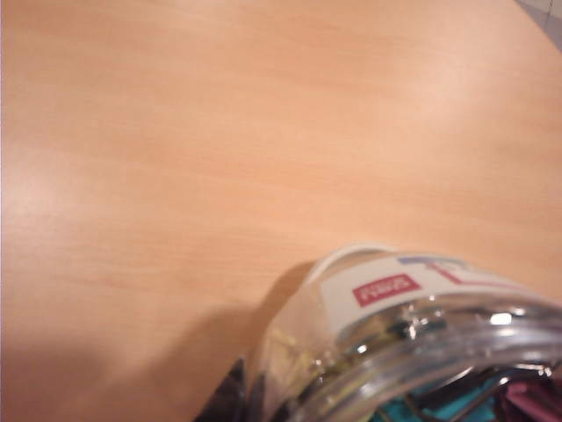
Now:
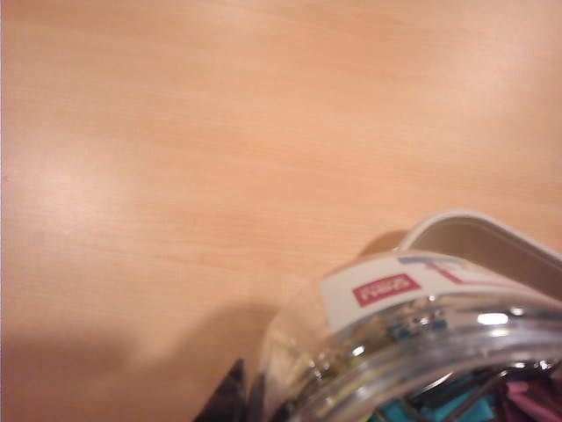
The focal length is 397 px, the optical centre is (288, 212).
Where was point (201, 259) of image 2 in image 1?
[121, 277]
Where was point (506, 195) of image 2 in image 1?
[445, 210]
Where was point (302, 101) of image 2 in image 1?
[240, 109]
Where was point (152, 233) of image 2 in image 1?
[66, 248]
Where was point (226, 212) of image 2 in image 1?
[153, 225]
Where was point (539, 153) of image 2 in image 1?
[479, 168]
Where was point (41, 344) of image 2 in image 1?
out of view
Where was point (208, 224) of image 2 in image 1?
[131, 239]
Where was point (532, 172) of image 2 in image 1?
[472, 187]
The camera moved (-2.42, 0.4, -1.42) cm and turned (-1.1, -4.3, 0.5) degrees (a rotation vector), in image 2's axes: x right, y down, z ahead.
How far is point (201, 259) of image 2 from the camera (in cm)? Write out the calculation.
Match in image 1: (121, 277)
Lens distortion: small
Corrected for the turn = (121, 277) rotated by (1.1, 4.3, -0.5) degrees = (156, 269)
Disparity in x = 156 - 201 = -45 px
Pixels from centre = 156 - 288 = -132 px
Depth = (focal length * move right - pixels from centre * move ahead) / disparity = (397 * (-2.42) - (-132) * (-1.42)) / (-45) = (-960.74 - 187.44) / (-45) = -1148.18 / (-45) = 25.5 cm
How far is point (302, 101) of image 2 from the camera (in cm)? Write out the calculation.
Match in image 1: (240, 109)
Lens distortion: small
Corrected for the turn = (240, 109) rotated by (1.1, 4.3, -0.5) degrees = (269, 102)
Disparity in x = 269 - 302 = -33 px
Pixels from centre = 269 - 288 = -19 px
Depth = (focal length * move right - pixels from centre * move ahead) / disparity = (397 * (-2.42) - (-19) * (-1.42)) / (-33) = (-960.74 - 26.98) / (-33) = -987.72 / (-33) = 29.9 cm
